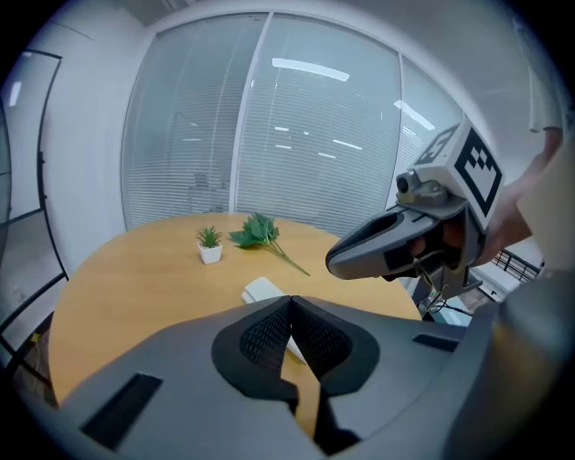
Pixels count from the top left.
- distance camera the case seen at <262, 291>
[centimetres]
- 25.6 centimetres
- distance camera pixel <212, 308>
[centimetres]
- 21.5 centimetres
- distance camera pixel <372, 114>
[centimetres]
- 78.0 centimetres
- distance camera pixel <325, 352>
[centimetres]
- 6.5 centimetres
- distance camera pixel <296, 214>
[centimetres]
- 94.5 centimetres
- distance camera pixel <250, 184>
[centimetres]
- 85.5 centimetres
